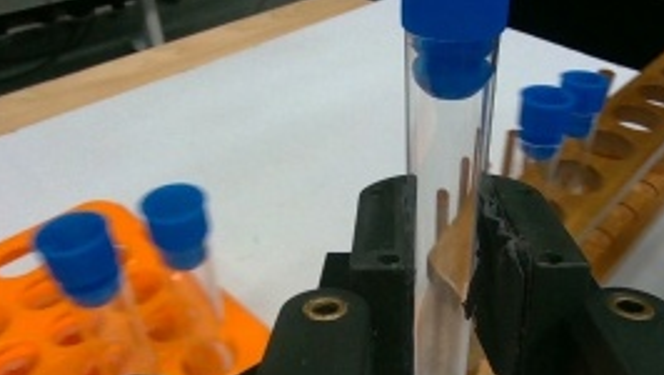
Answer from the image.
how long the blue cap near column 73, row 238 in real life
around 2.2 cm
